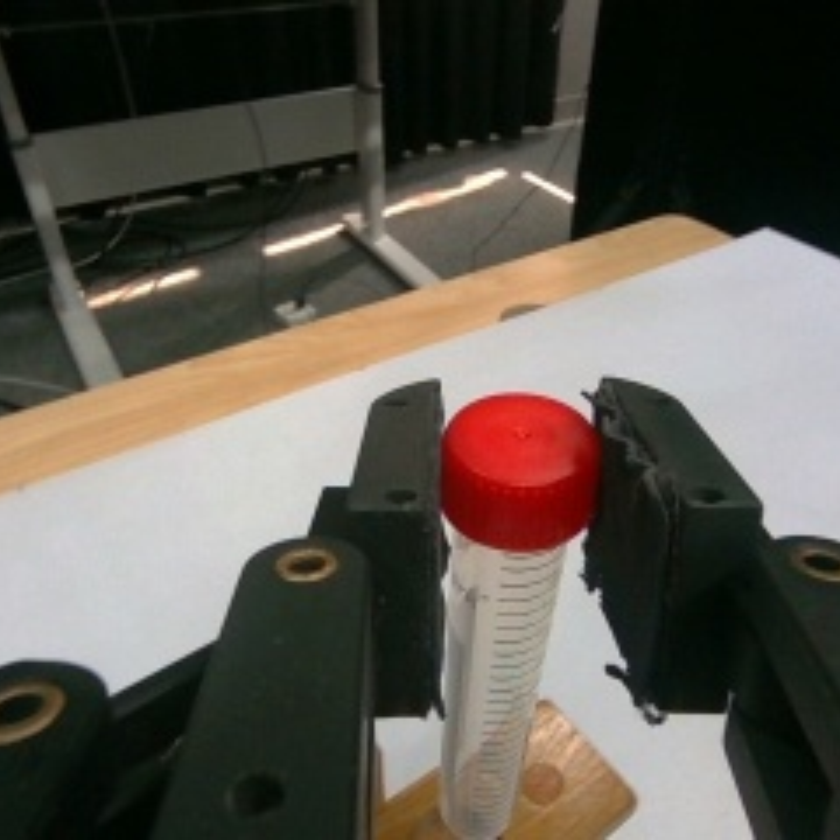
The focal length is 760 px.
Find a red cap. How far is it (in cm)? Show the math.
Pixel: (516, 439)
Opposite edges: (519, 393), (519, 551)
Size in pixels = 551 - 393 = 158 px
True size ≈ 1.9 cm
Distance from the camera = focal length · true size / size in pixels = 760 · 1.9 / 158 = 9.1 cm
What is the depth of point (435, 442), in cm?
8.8
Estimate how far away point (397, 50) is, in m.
2.208
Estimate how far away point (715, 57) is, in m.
1.366
